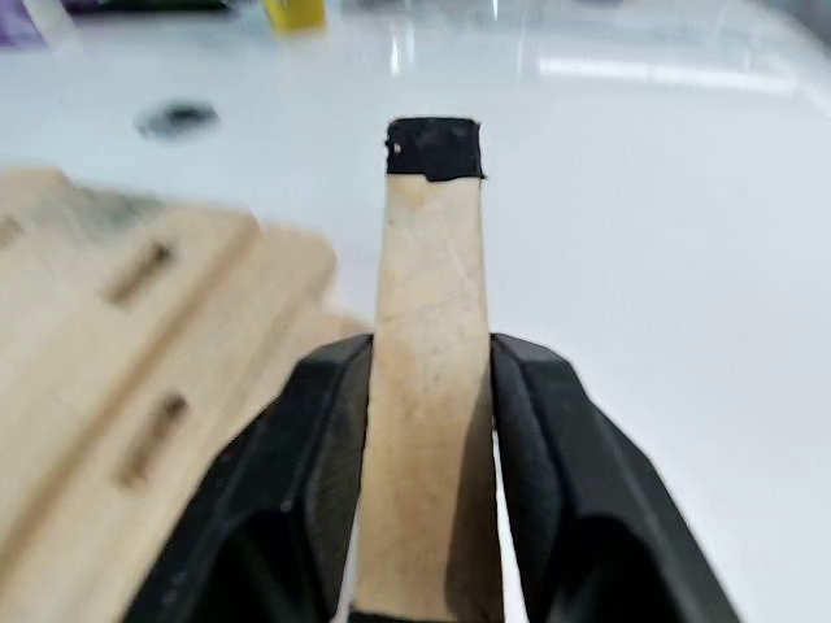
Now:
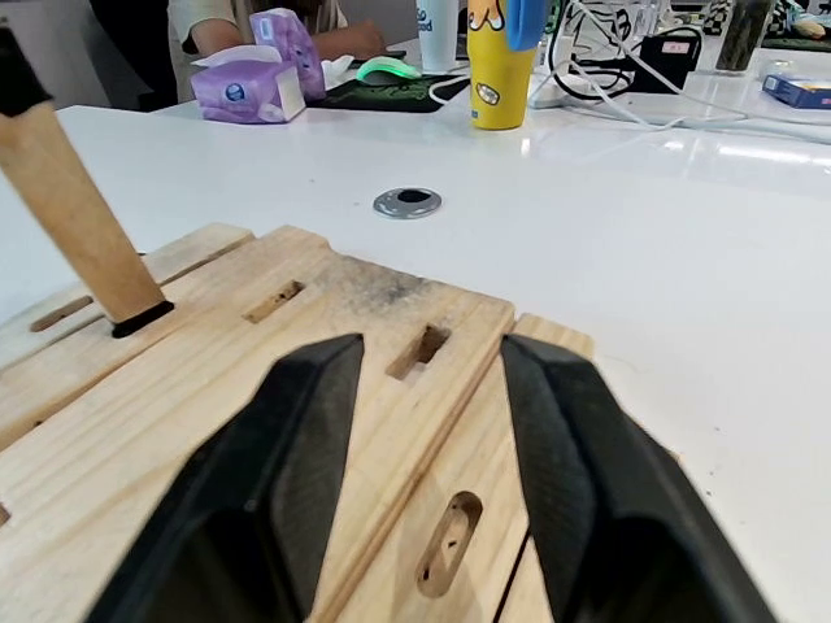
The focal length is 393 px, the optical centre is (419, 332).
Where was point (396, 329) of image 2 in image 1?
[117, 253]
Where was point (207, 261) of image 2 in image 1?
out of view
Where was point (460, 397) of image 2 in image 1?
[180, 311]
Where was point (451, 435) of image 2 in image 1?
[167, 348]
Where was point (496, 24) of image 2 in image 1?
out of view
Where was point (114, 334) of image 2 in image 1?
out of view
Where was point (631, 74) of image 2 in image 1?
out of view
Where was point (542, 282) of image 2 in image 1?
[314, 193]
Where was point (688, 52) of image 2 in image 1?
out of view
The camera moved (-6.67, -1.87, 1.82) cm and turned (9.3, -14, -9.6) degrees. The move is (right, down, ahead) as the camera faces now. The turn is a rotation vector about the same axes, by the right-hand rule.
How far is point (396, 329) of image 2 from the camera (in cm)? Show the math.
Match in image 1: (117, 253)
Lens distortion: small
Without the rotation = (117, 253) rotated by (-9.3, 14, 9.6) degrees = (262, 290)
Parallax in x = 262 − 396 = -134 px
Pixels from centre = 262 − 419 = -157 px
Depth = (focal length × move right − pixels from centre × move ahead) ÷ parallax = (393 × (-6.67) − (-157) × 1.82) ÷ (-134) = (-2621.31 − (-285.74)) ÷ (-134) = -2335.57 ÷ (-134) = 17.4 cm
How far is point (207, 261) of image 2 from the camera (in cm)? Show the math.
Match in image 1: out of view, so can't triangulate
Depth ≈ 23.9 cm
